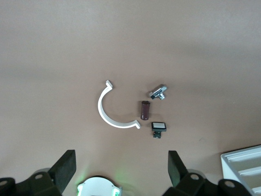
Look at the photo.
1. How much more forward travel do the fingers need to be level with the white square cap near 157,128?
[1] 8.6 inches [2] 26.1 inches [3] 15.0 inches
3
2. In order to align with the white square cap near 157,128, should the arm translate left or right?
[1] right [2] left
1
